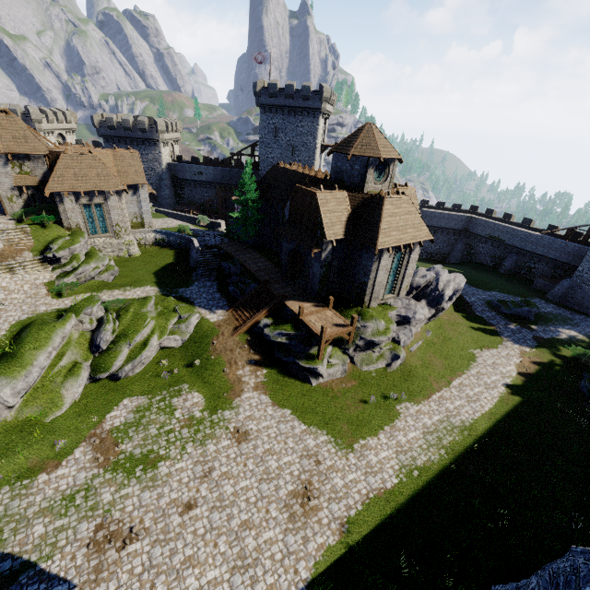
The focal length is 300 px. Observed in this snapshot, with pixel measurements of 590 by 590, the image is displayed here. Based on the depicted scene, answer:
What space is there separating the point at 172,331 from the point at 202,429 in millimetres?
8967

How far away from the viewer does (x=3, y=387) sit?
56.3 ft

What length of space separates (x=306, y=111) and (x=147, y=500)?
50.1m

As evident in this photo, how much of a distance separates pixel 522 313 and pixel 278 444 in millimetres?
32269

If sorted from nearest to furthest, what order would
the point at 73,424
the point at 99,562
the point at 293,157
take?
the point at 99,562, the point at 73,424, the point at 293,157

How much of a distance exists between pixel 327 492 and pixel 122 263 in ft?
104

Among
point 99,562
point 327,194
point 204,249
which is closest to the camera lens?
point 99,562

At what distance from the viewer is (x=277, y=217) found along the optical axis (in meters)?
35.5

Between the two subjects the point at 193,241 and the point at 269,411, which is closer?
the point at 269,411

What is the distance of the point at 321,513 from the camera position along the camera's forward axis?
611 inches

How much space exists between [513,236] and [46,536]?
5901cm

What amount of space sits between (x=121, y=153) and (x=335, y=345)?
33.1 meters

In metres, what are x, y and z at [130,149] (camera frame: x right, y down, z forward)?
(-19.72, -17.40, 35.34)

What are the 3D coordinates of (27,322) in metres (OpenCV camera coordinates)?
(-20.55, 2.09, 22.64)

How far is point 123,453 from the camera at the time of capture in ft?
57.1

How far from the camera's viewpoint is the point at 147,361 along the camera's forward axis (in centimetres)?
2320

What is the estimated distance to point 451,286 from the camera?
2791 cm

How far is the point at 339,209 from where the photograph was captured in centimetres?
2405

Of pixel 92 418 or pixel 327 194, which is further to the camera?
pixel 327 194

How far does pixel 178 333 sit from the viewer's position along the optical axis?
24531 mm

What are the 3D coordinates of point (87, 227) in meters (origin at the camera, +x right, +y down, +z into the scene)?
(-22.75, -7.41, 32.28)

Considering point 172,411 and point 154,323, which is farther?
point 154,323

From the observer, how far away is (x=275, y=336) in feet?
78.1
